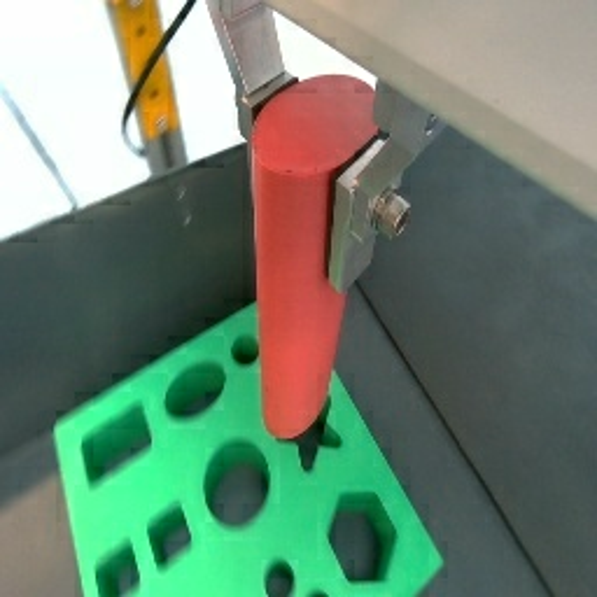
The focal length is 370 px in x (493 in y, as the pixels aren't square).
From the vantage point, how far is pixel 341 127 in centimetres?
12.5

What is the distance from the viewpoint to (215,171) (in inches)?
13.05

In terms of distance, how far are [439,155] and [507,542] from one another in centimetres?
29.1

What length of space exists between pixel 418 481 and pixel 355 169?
0.30 m

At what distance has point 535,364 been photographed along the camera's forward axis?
0.32m

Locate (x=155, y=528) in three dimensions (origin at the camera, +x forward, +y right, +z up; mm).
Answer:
(281, -106, -134)

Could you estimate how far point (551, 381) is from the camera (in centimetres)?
31.3

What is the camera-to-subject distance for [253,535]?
10.76 inches

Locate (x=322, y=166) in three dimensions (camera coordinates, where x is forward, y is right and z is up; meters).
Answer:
(0.117, 0.010, 0.032)

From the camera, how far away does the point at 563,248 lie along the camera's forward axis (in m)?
0.32

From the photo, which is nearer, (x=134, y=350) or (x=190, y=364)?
(x=190, y=364)

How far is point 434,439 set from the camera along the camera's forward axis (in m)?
0.36

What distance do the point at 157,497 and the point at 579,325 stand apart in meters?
0.36

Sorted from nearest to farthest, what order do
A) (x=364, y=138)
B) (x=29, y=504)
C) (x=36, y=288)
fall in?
(x=364, y=138)
(x=36, y=288)
(x=29, y=504)

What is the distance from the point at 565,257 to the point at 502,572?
0.699 feet

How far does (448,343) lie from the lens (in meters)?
0.37

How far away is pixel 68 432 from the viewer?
303 mm

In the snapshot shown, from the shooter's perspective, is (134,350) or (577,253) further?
(134,350)

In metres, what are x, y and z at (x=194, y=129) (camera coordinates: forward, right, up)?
(0.577, -0.154, 0.202)

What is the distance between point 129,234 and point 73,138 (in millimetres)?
331

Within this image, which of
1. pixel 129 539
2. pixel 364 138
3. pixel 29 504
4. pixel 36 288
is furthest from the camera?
pixel 29 504

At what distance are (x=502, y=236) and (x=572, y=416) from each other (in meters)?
0.13

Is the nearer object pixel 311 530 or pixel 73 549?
pixel 311 530
